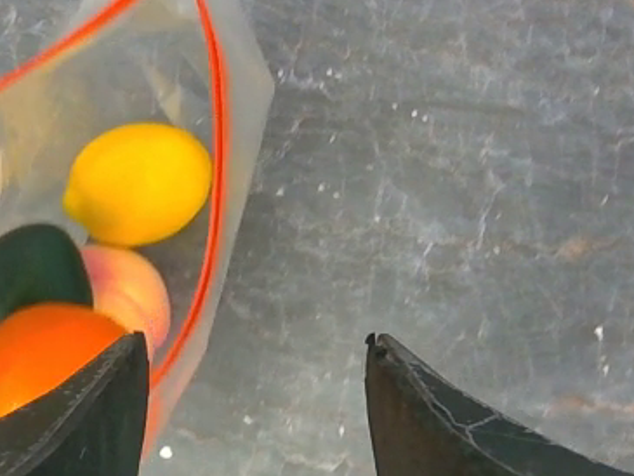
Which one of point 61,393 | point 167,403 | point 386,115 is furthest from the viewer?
point 386,115

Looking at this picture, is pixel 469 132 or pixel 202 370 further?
pixel 469 132

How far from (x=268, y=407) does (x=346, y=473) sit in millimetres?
65

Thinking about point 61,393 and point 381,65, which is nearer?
point 61,393

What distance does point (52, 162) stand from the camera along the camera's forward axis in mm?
411

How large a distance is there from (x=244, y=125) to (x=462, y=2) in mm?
165

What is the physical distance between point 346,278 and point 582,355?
16.1 cm

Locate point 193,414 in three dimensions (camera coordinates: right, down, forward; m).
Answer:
(-0.078, 0.111, 0.417)

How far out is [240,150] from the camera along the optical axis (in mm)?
432

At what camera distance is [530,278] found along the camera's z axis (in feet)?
1.47

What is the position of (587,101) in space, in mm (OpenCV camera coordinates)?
(176, -89, 460)

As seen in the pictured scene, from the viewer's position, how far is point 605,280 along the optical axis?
45.3 cm

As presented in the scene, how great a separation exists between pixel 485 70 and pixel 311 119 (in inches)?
4.65

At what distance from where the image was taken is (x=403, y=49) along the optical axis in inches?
17.67

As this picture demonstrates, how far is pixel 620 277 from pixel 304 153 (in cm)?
22.0

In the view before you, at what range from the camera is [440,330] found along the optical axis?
438 millimetres

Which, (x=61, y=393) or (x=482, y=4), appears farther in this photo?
(x=482, y=4)

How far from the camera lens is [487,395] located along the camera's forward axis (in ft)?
1.44

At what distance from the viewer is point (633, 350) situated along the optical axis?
45.1cm

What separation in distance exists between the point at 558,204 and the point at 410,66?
13.1 cm

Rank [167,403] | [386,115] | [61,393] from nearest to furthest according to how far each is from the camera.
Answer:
[61,393] → [167,403] → [386,115]

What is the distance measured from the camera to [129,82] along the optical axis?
426 mm

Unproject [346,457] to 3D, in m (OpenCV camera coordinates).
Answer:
(0.018, 0.139, 0.426)
